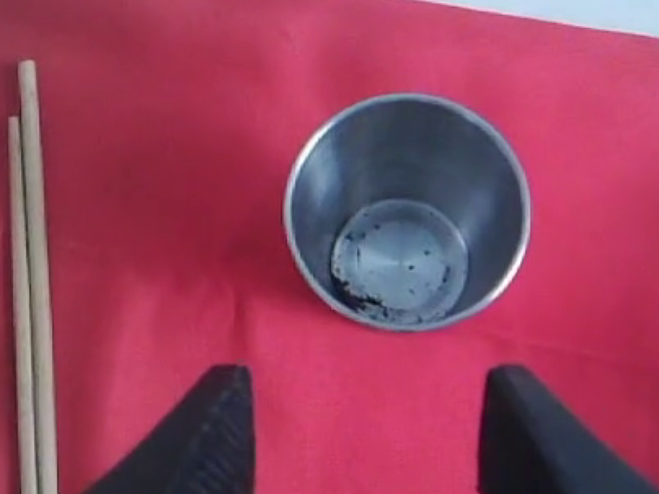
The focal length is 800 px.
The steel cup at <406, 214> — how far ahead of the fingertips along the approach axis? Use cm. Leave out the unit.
20.7
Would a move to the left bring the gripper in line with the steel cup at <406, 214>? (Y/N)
N
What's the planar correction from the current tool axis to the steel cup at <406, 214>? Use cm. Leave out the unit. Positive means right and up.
(1.9, -4.8)
